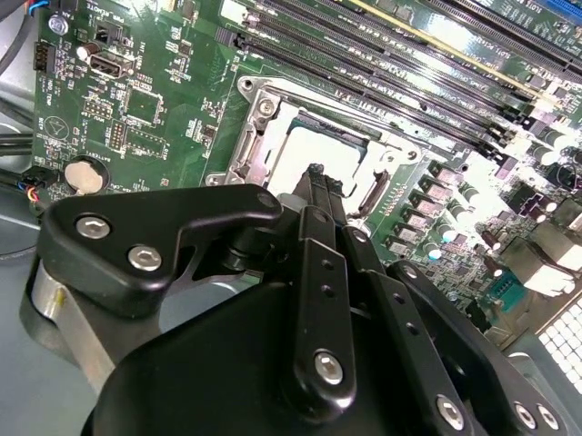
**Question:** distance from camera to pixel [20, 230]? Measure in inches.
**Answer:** 8.0 in.

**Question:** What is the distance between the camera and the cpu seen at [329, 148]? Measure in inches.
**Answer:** 7.3 in.

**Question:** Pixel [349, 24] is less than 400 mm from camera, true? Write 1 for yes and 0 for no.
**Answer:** 1

